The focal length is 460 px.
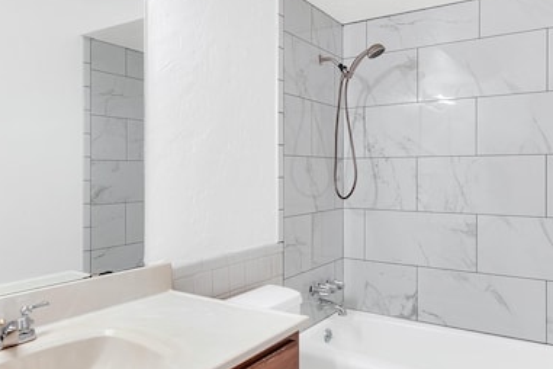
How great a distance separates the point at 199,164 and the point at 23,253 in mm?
737

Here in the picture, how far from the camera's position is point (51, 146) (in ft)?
4.07

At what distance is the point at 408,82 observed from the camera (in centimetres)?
265

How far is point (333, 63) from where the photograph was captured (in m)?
2.69

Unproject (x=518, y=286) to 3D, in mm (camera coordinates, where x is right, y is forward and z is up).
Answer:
(1199, 2385, -512)

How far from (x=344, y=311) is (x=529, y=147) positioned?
1260mm

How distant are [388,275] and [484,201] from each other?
0.66m

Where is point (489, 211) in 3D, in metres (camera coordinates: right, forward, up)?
(1.09, 2.45, -0.14)

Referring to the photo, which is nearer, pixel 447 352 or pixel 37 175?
pixel 37 175

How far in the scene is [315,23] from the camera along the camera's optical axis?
100 inches

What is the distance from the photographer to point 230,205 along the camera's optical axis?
1896 mm

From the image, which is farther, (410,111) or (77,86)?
(410,111)

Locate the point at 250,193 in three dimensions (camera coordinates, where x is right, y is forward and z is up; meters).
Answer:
(-0.12, 2.02, -0.04)

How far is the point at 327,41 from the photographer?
105 inches

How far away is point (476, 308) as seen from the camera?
2.47 metres

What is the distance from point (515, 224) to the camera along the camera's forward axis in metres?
2.39

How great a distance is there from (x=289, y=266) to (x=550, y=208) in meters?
1.28

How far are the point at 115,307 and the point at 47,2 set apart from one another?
889mm

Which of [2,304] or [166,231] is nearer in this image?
[2,304]

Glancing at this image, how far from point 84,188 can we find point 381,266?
1887 millimetres

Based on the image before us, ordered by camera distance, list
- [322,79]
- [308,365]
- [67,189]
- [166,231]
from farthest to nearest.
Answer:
[322,79]
[308,365]
[166,231]
[67,189]

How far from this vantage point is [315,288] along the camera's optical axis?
2.46 meters

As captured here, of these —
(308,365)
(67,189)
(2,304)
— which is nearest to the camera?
(2,304)
